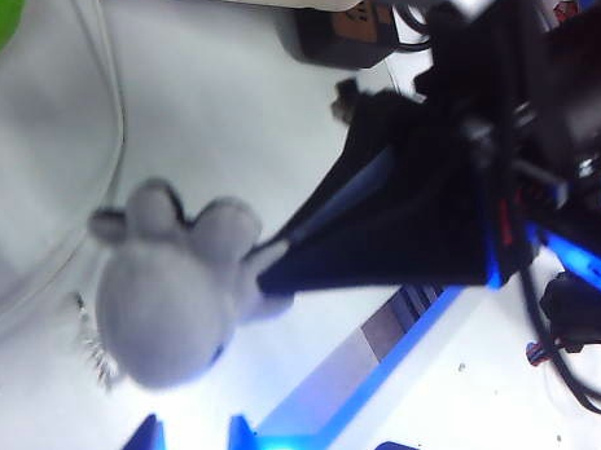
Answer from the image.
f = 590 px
**Question:** Relative to the gripper, how far over to the left or right is the octopus (inches)? Tell me briefly.
**Answer:** That's 0.8 in to the left.

**Question:** Along the gripper's pointing direction, would the octopus lie beyond a 8 in advance?
**Answer:** no

